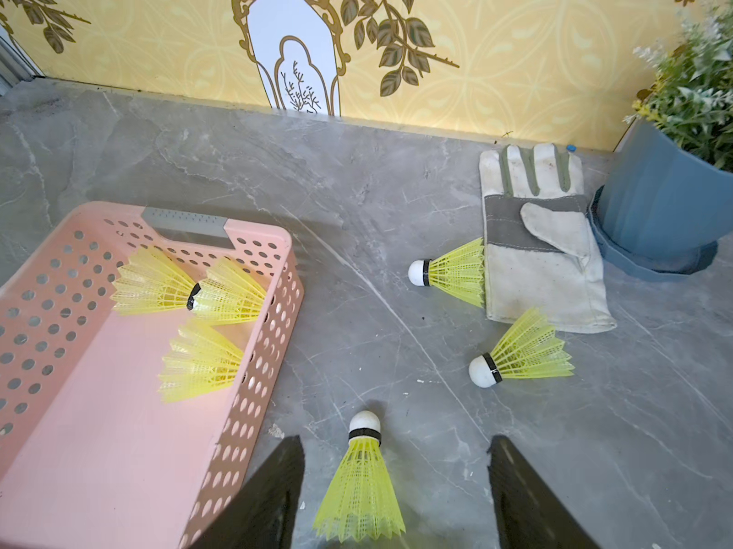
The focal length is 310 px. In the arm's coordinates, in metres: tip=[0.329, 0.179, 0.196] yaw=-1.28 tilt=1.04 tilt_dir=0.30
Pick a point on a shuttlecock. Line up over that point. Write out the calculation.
Shuttlecock: pixel (362, 490)
Going straight down, the gripper lands at: (393, 476)
Error right in the image ≈ -0.023 m
Error up in the image ≈ -0.009 m
Image right, in the arm's axes = (cos(yaw), sin(yaw)) = (cos(-1.28), sin(-1.28)) = (0.287, -0.958)
Image up, in the arm's axes = (-sin(yaw), cos(yaw)) = (0.958, 0.287)
Move = error right · image right + error up · image up = -0.023 · (0.287, -0.958) + (-0.009) · (0.958, 0.287) = (-0.015, 0.019) m
Target = tip + move = (0.329, 0.179) + (-0.015, 0.019) = (0.314, 0.198) m
Distance to move = √((-0.015)² + 0.019²) = 0.024 m
Lined up to begin with (within 0.02 m)? 0.024 ≥ 0.02, so no
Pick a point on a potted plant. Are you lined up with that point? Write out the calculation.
Potted plant: pixel (663, 214)
Going straight down, the gripper lands at: (393, 476)
Error right in the image ≈ 0.258 m
Error up in the image ≈ 0.203 m
Image right, in the arm's axes = (cos(yaw), sin(yaw)) = (cos(-1.28), sin(-1.28)) = (0.287, -0.958)
Image up, in the arm's axes = (-sin(yaw), cos(yaw)) = (0.958, 0.287)
Move = error right · image right + error up · image up = 0.258 · (0.287, -0.958) + 0.203 · (0.958, 0.287) = (0.269, -0.189) m
Target = tip + move = (0.329, 0.179) + (0.269, -0.189) = (0.598, -0.010) m
Distance to move = √(0.269² + (-0.189)²) = 0.329 m
Lined up (within 0.02 m)? 0.329 ≥ 0.02, so no
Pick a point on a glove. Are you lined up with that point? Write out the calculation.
Glove: pixel (539, 256)
Going straight down, the gripper lands at: (393, 476)
Error right in the image ≈ 0.168 m
Error up in the image ≈ 0.206 m
Image right, in the arm's axes = (cos(yaw), sin(yaw)) = (cos(-1.28), sin(-1.28)) = (0.287, -0.958)
Image up, in the arm's axes = (-sin(yaw), cos(yaw)) = (0.958, 0.287)
Move = error right · image right + error up · image up = 0.168 · (0.287, -0.958) + 0.206 · (0.958, 0.287) = (0.246, -0.102) m
Target = tip + move = (0.329, 0.179) + (0.246, -0.102) = (0.575, 0.077) m
Distance to move = √(0.246² + (-0.102)²) = 0.266 m
Lined up (within 0.02 m)? 0.266 ≥ 0.02, so no
